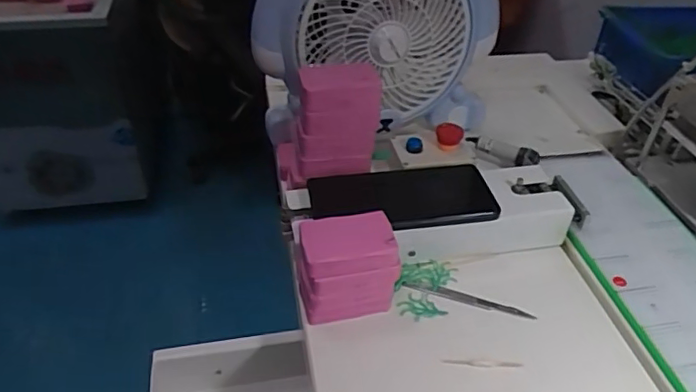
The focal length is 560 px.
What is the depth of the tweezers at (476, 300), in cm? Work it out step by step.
Edge pixels: (406, 282), (536, 318)
Real size parallel to the image plane ≈ 11.6 cm
Size in the image = √((536 − 406)² + (318 − 282)²) = 135 px
Depth = focal length × real size / size in the image = 560 × 11.6 / 135 = 48.1 cm
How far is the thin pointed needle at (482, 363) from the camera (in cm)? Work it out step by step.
Edge pixels: (445, 363), (522, 364)
Real size parallel to the image plane ≈ 5.9 cm
Size in the image = √((522 − 445)² + (364 − 363)²) = 77 px
Depth = focal length × real size / size in the image = 560 × 5.9 / 77 = 42.9 cm
